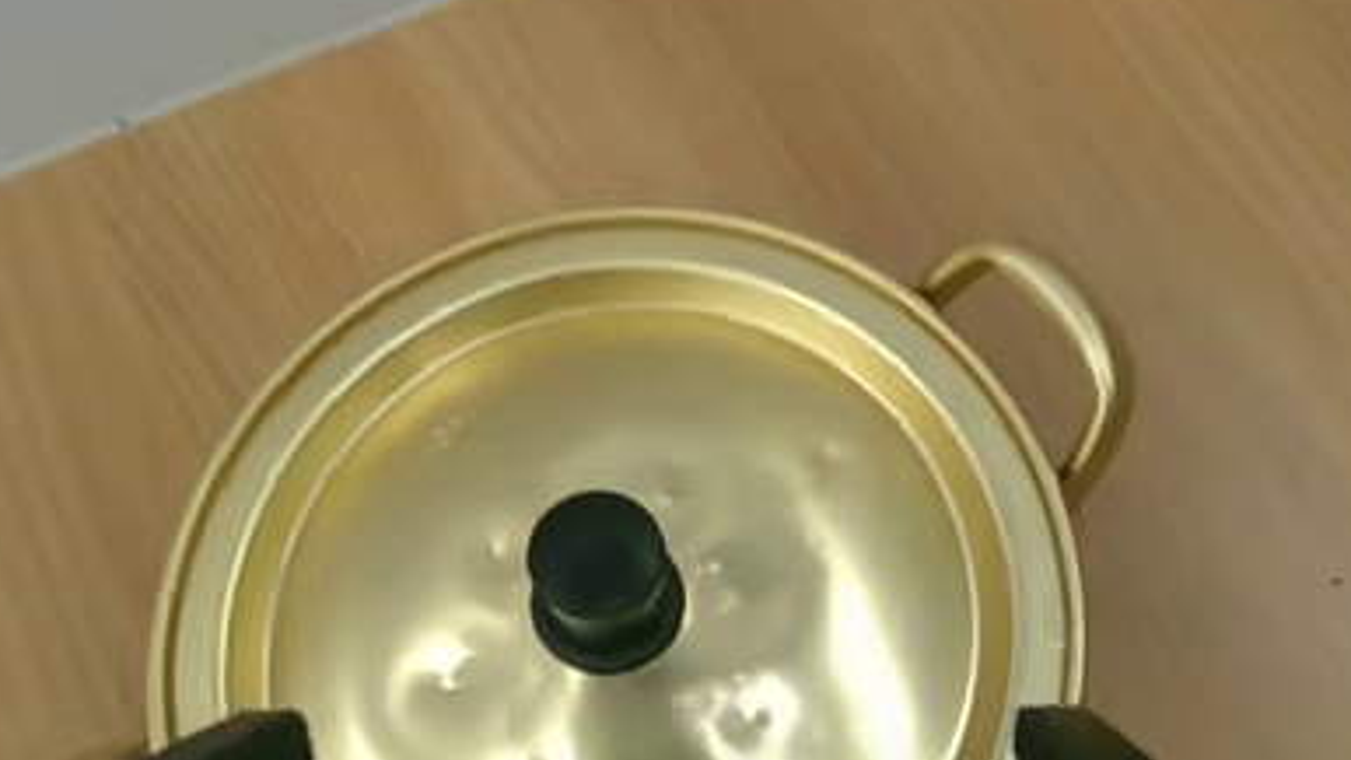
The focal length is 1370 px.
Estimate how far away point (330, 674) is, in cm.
24.3
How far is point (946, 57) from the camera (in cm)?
38.9
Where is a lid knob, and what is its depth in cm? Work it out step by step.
Position in the image: (610, 583)
Opposite edges: (534, 599), (673, 564)
Size in the image = √((673 − 534)² + (599 − 564)²) = 143 px
Actual size ≈ 2.3 cm
Depth = focal length × actual size / size in the image = 1370 × 2.3 / 143 = 22.0 cm
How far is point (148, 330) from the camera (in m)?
0.35
